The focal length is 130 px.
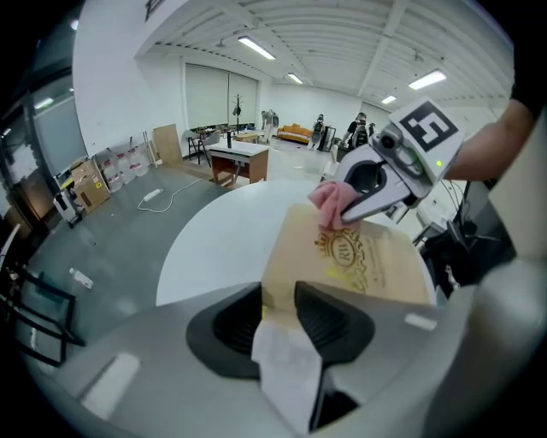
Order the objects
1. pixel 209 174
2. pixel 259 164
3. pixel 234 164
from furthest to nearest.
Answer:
pixel 209 174, pixel 234 164, pixel 259 164

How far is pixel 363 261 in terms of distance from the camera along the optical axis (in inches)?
5.28

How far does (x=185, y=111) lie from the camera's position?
232.7 centimetres

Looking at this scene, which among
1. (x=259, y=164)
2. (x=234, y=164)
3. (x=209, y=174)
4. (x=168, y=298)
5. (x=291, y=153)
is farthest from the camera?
(x=291, y=153)

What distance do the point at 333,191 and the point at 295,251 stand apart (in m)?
0.078

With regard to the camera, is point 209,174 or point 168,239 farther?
point 209,174

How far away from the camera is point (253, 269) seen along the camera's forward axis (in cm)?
16.7

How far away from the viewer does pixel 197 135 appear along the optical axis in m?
2.837

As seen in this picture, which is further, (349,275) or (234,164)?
(234,164)

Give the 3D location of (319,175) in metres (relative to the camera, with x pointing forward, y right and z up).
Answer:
(2.991, 1.030, 1.044)

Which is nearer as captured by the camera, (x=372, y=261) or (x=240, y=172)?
(x=372, y=261)

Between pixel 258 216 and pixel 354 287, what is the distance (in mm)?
192

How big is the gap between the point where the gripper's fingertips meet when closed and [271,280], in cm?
2.6

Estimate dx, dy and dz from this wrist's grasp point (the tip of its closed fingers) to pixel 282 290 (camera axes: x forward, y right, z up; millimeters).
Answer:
(15, -2, -22)

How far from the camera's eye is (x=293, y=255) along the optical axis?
137mm

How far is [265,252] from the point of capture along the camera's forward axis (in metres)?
0.189

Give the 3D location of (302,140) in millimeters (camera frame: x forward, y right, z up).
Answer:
(5273, 1170, 3522)

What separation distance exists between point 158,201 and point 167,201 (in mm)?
141

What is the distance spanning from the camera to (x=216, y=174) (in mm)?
1554

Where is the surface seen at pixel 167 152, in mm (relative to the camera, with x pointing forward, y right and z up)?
(2369, -2673, 1599)

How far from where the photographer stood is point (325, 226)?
134mm

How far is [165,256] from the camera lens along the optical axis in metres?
0.823

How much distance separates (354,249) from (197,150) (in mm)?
3912

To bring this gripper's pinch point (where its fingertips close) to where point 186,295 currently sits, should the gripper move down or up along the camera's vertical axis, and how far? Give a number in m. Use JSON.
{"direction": "down", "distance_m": 0.043}

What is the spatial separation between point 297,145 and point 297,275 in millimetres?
5900

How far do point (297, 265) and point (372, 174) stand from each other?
17.3 centimetres

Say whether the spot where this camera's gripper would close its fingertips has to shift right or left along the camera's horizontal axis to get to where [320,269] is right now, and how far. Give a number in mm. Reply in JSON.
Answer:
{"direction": "right", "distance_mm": 38}
